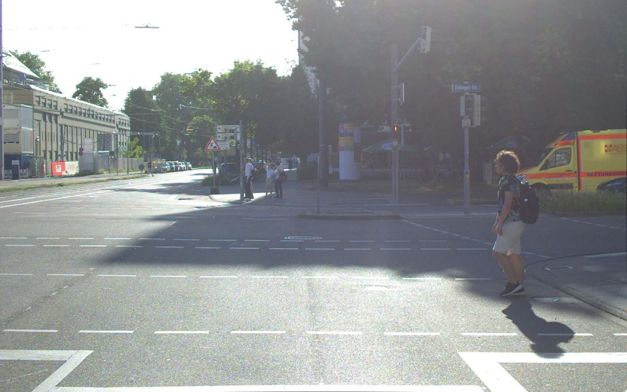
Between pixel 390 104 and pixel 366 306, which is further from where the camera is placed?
pixel 390 104

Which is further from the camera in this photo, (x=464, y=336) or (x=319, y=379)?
(x=464, y=336)

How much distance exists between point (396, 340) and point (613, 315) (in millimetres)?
3202

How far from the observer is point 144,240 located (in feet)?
73.2

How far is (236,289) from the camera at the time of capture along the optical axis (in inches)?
561

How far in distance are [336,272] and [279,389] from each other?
28.6 feet

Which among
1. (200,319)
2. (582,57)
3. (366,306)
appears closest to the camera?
(200,319)

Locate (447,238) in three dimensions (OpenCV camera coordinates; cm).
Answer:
(285, 97, 2334)

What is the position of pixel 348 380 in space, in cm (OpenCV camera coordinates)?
(27, 137, 819)

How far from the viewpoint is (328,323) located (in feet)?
37.0

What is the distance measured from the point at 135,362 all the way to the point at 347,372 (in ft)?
5.62

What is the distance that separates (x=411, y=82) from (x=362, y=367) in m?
41.6

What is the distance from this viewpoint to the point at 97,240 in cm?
2238

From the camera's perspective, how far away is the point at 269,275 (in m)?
16.0

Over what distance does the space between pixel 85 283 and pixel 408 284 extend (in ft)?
14.2

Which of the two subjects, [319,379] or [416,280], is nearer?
[319,379]

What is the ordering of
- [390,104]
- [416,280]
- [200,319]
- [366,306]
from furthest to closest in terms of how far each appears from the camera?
[390,104] → [416,280] → [366,306] → [200,319]

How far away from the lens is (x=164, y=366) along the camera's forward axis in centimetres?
871

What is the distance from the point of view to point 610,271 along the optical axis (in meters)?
15.9

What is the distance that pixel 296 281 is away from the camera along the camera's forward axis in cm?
1525

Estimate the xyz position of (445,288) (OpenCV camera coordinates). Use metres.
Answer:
(1.75, 1.25, 14.56)

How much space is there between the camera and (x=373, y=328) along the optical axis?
10.9m

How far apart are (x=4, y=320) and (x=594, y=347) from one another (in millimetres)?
5724
